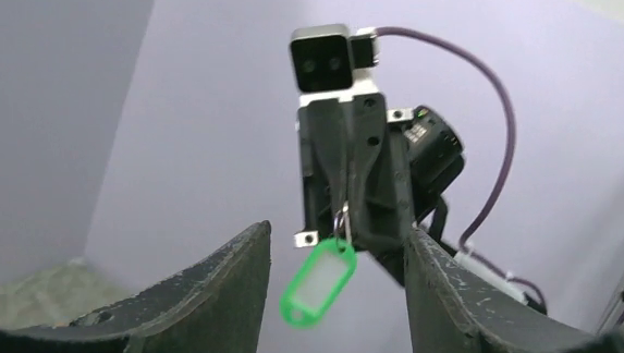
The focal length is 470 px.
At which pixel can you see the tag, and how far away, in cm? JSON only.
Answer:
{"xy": [318, 285], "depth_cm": 21.8}

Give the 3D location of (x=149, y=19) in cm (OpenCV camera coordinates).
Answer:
(-32.5, -31.8, 98.2)

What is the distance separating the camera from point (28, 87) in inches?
32.06

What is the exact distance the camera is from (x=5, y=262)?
36.75 inches

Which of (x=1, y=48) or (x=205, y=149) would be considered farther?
(x=205, y=149)

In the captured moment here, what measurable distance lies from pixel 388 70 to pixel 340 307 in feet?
1.53

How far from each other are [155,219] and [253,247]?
0.98 metres

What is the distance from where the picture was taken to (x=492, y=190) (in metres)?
0.83

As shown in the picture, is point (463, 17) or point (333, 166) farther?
point (463, 17)

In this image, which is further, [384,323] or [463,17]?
[384,323]

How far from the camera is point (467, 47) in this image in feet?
2.65

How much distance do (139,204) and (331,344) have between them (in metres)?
0.51

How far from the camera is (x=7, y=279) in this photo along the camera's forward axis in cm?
95.2

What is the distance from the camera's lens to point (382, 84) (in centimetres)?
86.5

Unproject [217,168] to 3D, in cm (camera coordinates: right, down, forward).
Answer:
(-19.0, -1.7, 98.1)

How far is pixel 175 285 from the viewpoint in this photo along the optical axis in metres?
0.10

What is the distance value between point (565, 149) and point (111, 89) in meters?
0.87

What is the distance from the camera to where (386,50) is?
85.2 cm

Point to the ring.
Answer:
[343,223]
